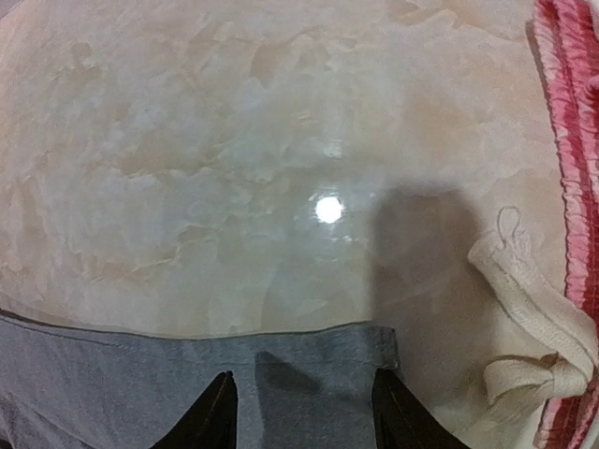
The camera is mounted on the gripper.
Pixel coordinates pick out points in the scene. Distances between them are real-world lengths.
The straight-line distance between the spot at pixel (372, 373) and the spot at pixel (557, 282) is 78 millimetres.
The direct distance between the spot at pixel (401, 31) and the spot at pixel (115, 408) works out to 229 millimetres.
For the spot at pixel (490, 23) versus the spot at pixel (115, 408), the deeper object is the spot at pixel (115, 408).
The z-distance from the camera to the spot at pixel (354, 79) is 110 millimetres.
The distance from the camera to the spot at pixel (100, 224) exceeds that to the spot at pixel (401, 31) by 30 millimetres.
